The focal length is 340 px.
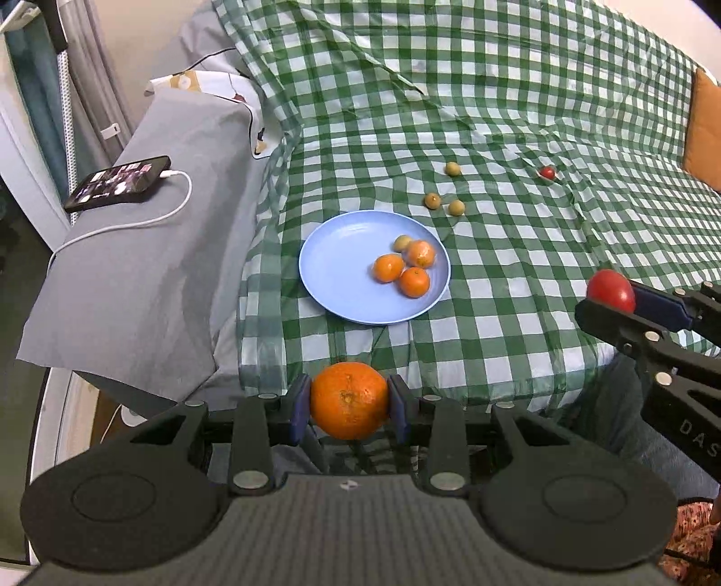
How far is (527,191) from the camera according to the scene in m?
0.551

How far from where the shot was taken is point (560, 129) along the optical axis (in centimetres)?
66.4

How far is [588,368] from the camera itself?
357 mm

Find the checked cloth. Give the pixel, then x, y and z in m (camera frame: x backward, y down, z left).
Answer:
[518, 252], at (-0.466, -0.073, -0.256)

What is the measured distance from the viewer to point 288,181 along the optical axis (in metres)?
0.568

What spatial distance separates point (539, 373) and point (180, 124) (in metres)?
0.622

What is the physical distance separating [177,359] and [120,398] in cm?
11.0

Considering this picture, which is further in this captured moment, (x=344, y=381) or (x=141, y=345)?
(x=141, y=345)

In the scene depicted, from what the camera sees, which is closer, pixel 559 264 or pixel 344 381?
pixel 344 381

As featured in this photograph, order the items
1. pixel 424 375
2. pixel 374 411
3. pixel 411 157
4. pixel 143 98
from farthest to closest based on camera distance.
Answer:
pixel 143 98 → pixel 411 157 → pixel 424 375 → pixel 374 411

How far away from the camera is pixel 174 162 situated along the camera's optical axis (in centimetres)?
37.1

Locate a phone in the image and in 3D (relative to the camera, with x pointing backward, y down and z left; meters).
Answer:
(118,182), at (-0.323, -0.145, 0.287)

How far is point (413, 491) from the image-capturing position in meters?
0.056

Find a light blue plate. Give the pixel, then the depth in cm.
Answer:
(342, 252), 46.4 cm

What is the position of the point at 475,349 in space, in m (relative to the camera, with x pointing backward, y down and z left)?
(-0.384, 0.059, -0.150)

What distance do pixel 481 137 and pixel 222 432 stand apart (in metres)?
0.749

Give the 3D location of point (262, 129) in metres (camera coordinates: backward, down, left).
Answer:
(-0.661, -0.379, 0.196)

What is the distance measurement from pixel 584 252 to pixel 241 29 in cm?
76.9

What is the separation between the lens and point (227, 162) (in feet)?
1.524

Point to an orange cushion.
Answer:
[703,130]

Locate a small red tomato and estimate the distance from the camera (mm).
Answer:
(547, 172), 563 mm

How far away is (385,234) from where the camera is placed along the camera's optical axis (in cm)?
48.4
